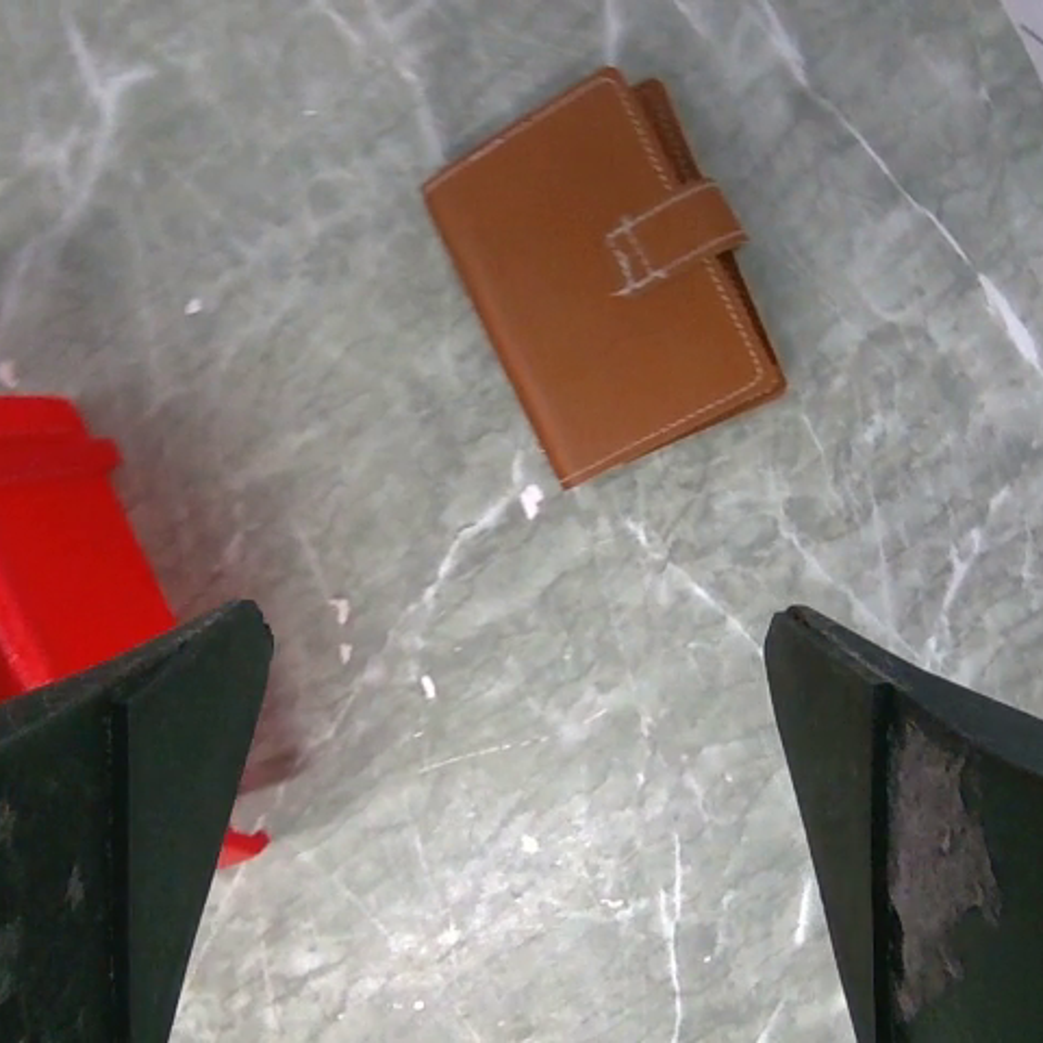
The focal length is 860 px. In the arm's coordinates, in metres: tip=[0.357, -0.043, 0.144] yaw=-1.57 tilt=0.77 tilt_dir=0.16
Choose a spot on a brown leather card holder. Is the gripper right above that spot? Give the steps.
Brown leather card holder: at (587, 233)
Going straight down, the gripper lands at: (602, 514)
Error right in the picture: about -0.003 m
Error up in the picture: about 0.086 m
Picture right, in the arm's axes = (cos(yaw), sin(yaw)) = (cos(-1.57), sin(-1.57)) = (0.001, -1.000)
Picture up, in the arm's axes = (-sin(yaw), cos(yaw)) = (1.000, 0.001)
Move = error right * picture right + error up * picture up = -0.003 * (0.001, -1.000) + 0.086 * (1.000, 0.001) = (0.086, 0.003) m
New position = tip + move = (0.357, -0.043) + (0.086, 0.003) = (0.443, -0.040) m
Length of the move = sqrt(0.086^2 + 0.003^2) = 0.086 m
Lined up (within 0.02 m)? 0.086 >= 0.02, so no
